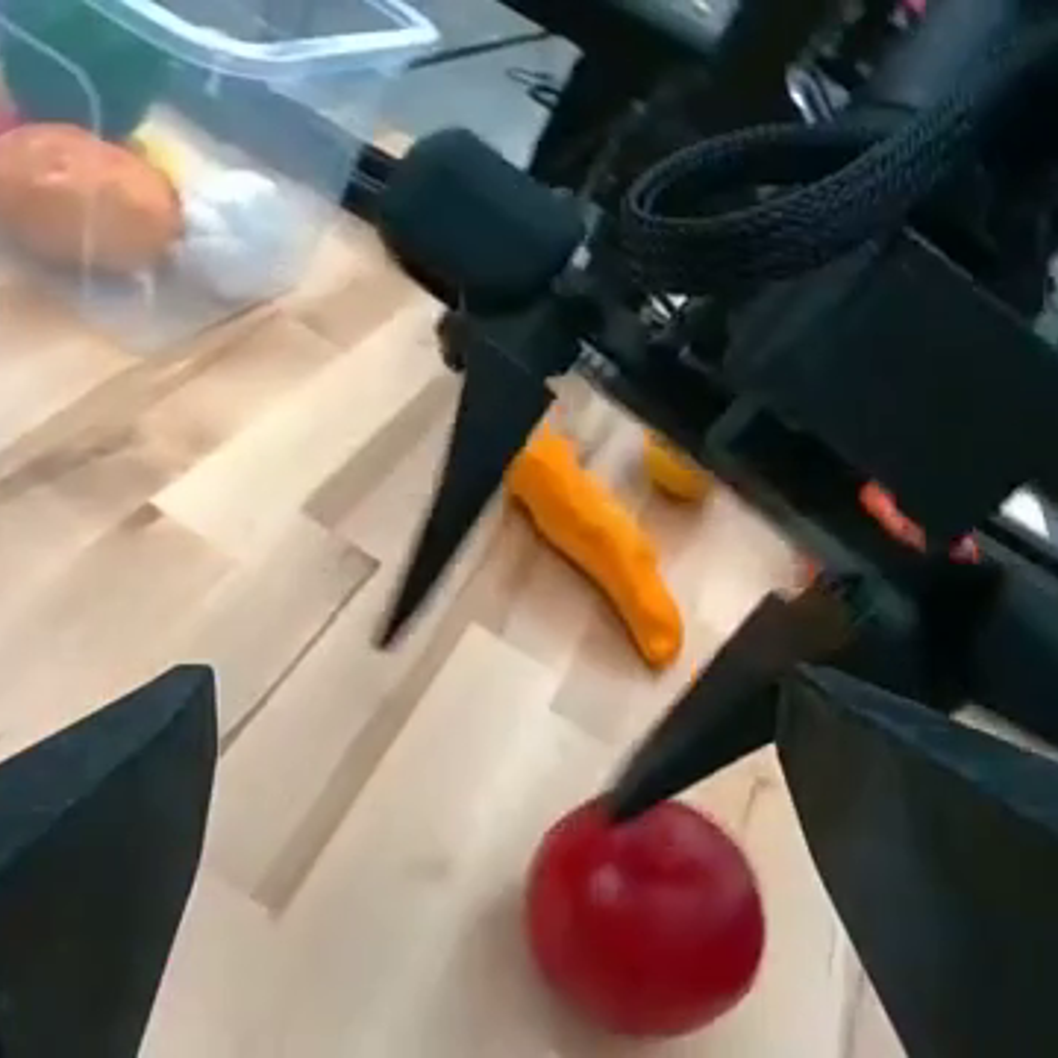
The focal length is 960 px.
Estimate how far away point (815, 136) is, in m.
0.19
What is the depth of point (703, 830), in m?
0.27
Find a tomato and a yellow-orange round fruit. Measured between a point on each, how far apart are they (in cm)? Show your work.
Tomato: at (648, 930), depth ≈ 25.2 cm
Yellow-orange round fruit: at (72, 192), depth ≈ 40.3 cm
Gap across the image ≈ 32.6 cm
Depth gap = 40.3 − 25.2 = 15.1 cm
Straight-line distance = √(gap across the image² + depth gap²) = √(32.6² + 15.1²) = 35.9 cm
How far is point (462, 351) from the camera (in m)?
0.20
